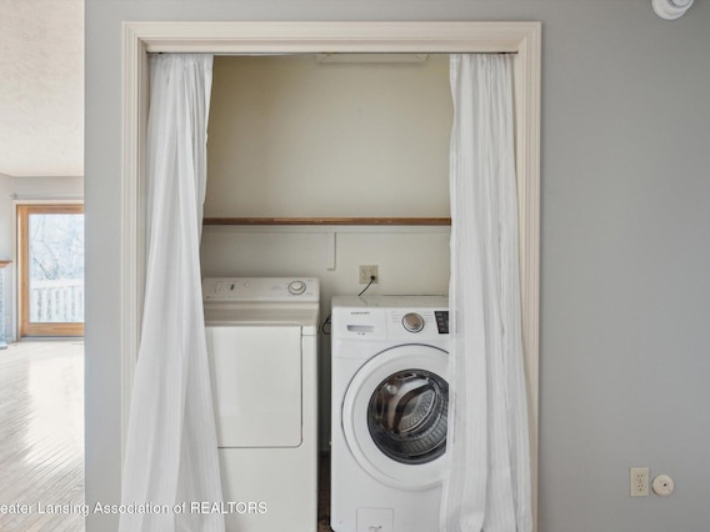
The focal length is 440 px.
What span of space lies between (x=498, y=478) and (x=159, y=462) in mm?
1324

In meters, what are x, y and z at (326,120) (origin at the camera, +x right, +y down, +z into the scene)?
(-0.17, -0.86, 2.58)

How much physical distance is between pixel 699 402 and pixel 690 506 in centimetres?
42

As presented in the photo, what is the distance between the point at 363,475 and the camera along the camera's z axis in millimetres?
1814

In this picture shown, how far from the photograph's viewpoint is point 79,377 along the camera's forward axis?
4.38 m

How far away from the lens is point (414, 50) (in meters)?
1.75

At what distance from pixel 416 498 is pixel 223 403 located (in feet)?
2.92

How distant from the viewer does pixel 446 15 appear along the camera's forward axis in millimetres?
1718

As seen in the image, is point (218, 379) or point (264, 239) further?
point (264, 239)

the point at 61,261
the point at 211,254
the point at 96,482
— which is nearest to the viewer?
the point at 96,482

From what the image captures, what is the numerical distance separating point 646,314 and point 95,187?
88.6 inches

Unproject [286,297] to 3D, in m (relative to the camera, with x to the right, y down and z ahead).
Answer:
(-0.37, 0.17, 2.34)

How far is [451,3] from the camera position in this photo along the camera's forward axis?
5.64ft

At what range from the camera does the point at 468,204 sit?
177cm

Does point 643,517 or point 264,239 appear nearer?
point 643,517

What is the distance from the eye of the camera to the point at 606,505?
5.83 ft

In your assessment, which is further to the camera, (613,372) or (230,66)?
(230,66)

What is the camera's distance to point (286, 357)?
5.90 ft

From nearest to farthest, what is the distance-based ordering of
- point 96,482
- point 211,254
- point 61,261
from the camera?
point 96,482
point 211,254
point 61,261

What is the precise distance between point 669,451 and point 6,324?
769cm

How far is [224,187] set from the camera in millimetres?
2572

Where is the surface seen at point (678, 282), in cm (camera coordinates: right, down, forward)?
(130, 7, 179)

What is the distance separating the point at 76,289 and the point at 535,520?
700 cm
